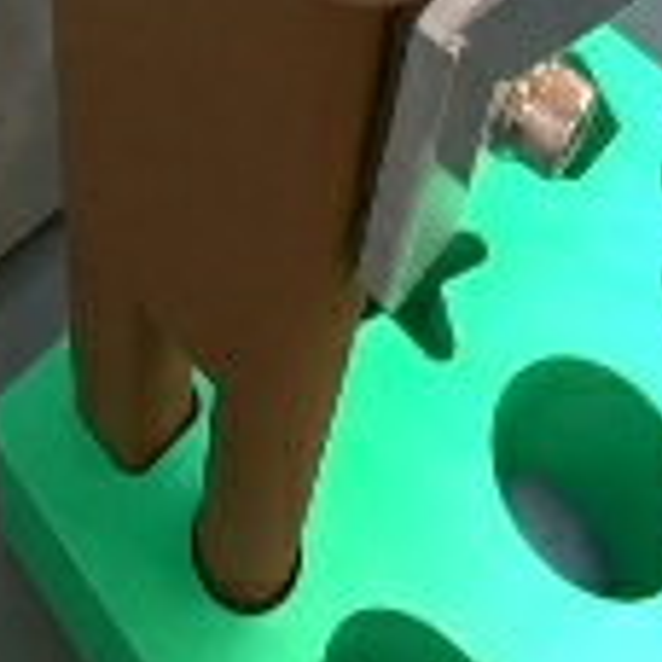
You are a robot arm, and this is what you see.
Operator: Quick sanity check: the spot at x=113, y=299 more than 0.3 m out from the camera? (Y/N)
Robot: N
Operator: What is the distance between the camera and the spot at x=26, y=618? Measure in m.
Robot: The depth is 0.254 m.
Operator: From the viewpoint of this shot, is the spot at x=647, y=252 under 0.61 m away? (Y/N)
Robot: Y
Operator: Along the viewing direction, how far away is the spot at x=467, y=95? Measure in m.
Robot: That's 0.110 m.
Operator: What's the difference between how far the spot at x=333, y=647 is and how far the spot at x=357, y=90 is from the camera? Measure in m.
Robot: 0.109 m.
